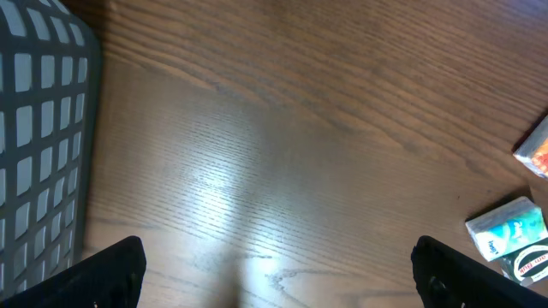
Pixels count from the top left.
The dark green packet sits 41.7 centimetres from the gripper's fingertips.
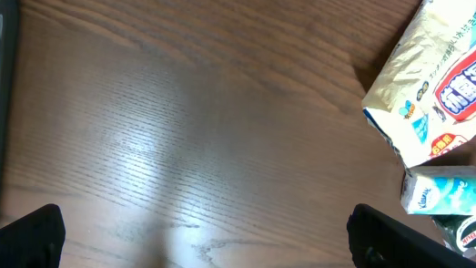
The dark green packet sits 41.1 centimetres from the gripper's fingertips.
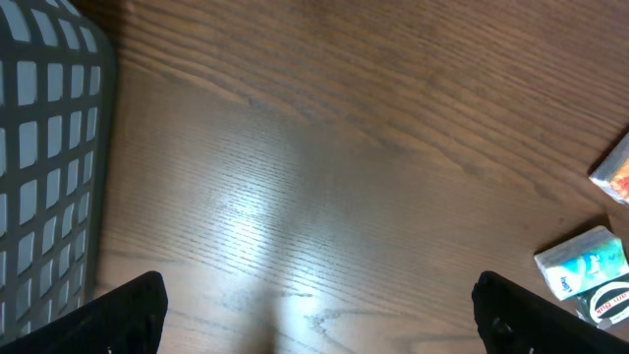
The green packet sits 36.3 centimetres from the gripper's fingertips.
